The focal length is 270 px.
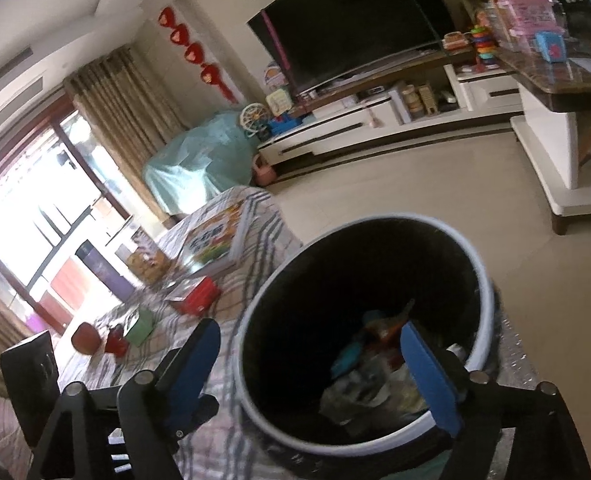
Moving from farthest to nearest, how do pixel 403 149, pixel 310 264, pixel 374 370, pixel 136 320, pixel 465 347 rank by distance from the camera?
pixel 403 149, pixel 136 320, pixel 310 264, pixel 374 370, pixel 465 347

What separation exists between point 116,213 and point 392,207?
236.0cm

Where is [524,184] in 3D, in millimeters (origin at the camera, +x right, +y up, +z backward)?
(831, 212, -717)

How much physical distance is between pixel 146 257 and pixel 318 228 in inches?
34.73

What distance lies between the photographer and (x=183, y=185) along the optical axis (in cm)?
196.1

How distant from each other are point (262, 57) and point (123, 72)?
60.51 inches

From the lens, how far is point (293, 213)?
1531mm

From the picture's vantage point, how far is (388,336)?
0.23 m

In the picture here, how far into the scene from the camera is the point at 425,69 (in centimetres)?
105.7

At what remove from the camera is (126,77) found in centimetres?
198.1

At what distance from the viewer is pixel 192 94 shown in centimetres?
225.0

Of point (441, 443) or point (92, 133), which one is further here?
point (92, 133)

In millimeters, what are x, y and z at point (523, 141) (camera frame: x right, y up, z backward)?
(841, 378, -698)

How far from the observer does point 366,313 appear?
0.27 metres

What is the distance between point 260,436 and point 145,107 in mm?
2911

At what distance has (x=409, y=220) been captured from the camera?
0.674ft

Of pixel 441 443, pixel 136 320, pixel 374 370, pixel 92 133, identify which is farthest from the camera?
pixel 92 133

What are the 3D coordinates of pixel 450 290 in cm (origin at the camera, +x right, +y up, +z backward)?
(12.0, -3.9, -18.4)

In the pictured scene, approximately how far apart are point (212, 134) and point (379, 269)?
2.08 metres

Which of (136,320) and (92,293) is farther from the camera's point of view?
(92,293)

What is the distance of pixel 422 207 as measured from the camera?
98.8 centimetres

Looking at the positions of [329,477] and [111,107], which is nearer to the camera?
[329,477]

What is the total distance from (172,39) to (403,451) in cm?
264.1
